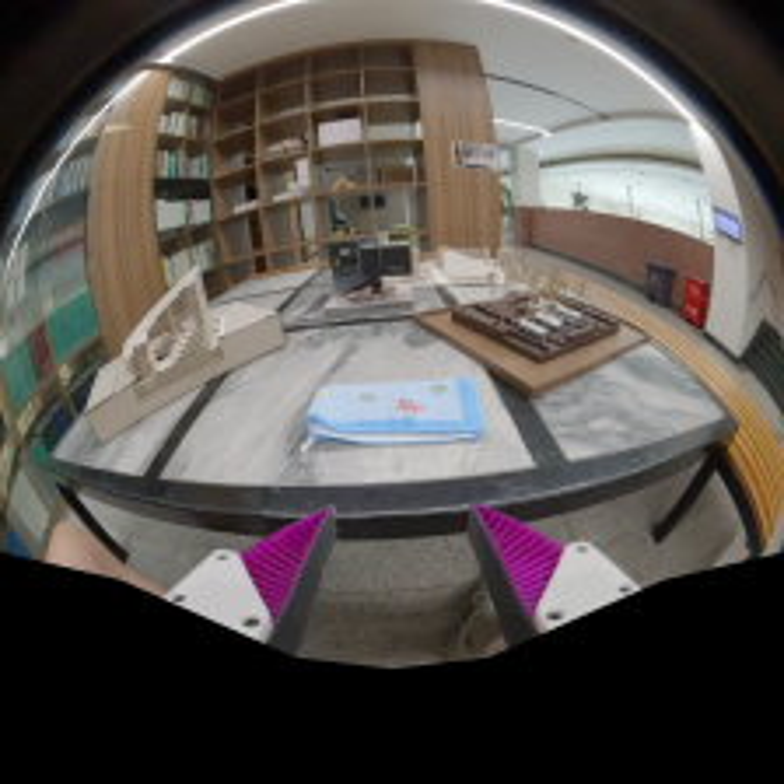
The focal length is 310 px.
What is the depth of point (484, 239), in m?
2.59
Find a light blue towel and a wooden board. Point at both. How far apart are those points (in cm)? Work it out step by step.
Light blue towel: pixel (397, 411), depth ~ 44.5 cm
Wooden board: pixel (540, 376), depth ~ 51.5 cm
Difference across the image ~ 27.0 cm
Depth difference = 51.5 - 44.5 = 7.0 cm
Total distance = sqrt(difference across the image**2 + depth difference**2) = sqrt(27.0**2 + 7.0**2) = 27.9 cm
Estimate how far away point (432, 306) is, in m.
0.92
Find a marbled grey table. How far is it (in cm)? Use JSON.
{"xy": [264, 428], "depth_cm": 45.4}
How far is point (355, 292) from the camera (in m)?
1.02
